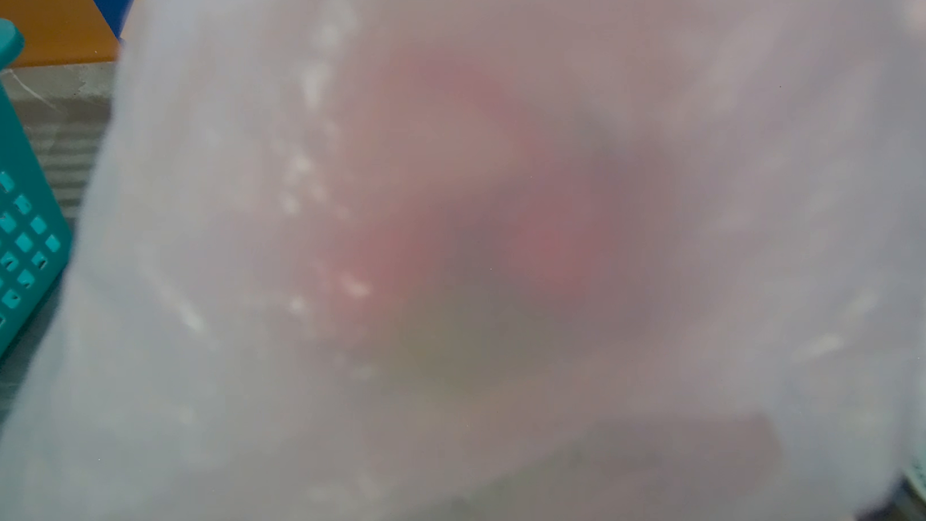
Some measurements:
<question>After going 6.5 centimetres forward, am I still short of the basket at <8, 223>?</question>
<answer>yep</answer>
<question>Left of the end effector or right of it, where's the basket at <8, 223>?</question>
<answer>Left!</answer>
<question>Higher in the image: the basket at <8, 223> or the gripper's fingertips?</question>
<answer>The basket at <8, 223></answer>
